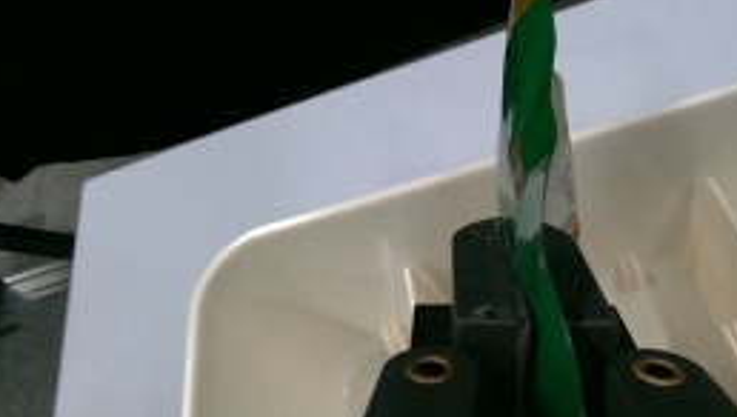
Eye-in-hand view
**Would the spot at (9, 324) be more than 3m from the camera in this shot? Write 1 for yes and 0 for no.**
0

